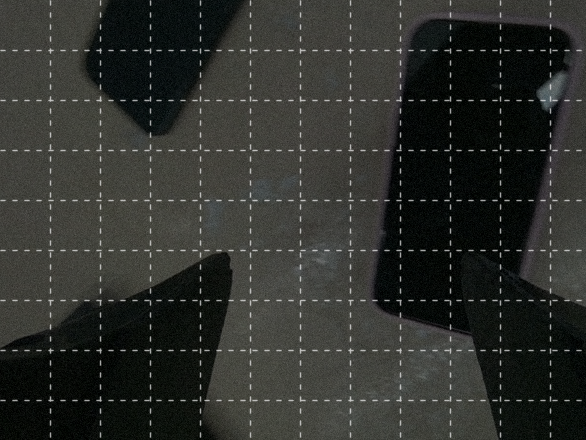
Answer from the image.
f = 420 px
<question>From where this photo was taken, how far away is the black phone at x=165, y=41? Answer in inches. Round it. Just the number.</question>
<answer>9</answer>
